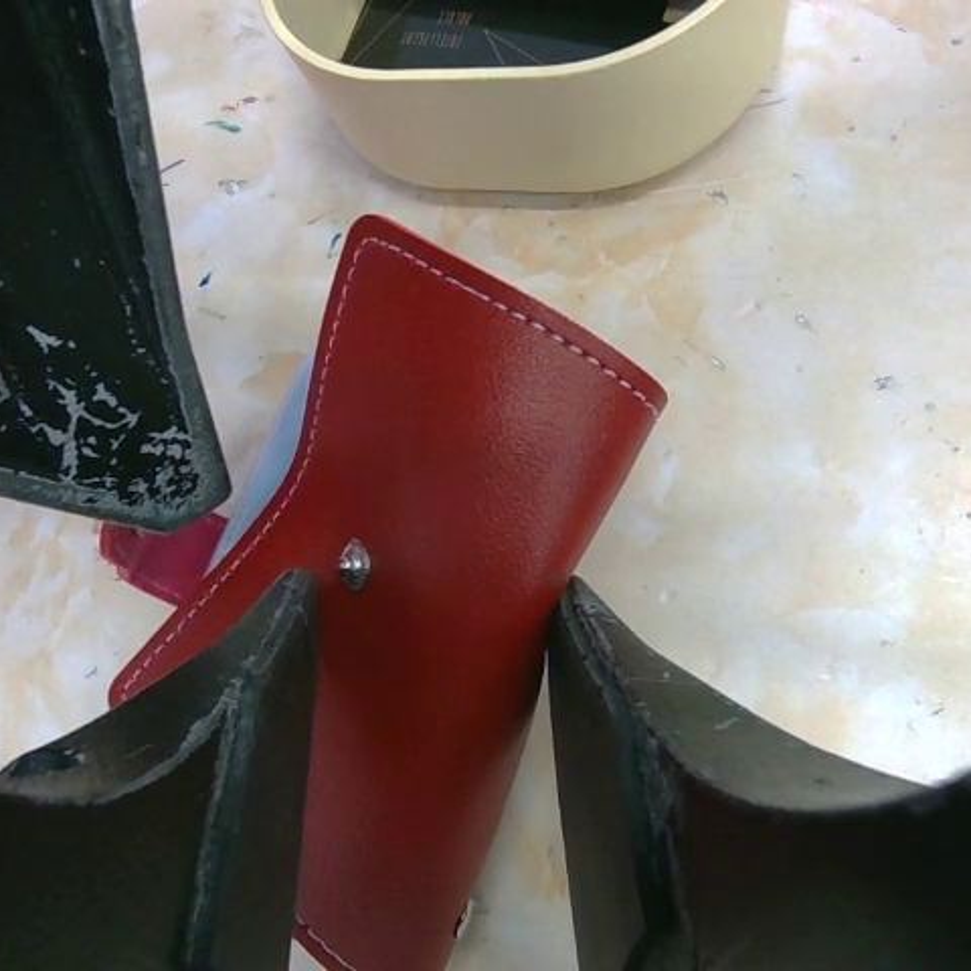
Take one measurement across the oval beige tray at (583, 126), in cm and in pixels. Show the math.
True span ~ 8.4 cm
Opposite edges: (320, 96), (753, 96)
Apparent span = 753 - 320 = 433 px
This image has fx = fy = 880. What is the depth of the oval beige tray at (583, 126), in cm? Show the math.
Depth = focal length * true span / apparent span = 880 * 8.4 / 433 = 17.1 cm
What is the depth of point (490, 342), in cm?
13.1
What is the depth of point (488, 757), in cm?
13.8
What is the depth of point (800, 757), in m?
0.077
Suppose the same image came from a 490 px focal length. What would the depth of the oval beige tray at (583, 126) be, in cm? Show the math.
Depth = focal length * true span / apparent span = 490 * 8.4 / 433 = 9.5 cm
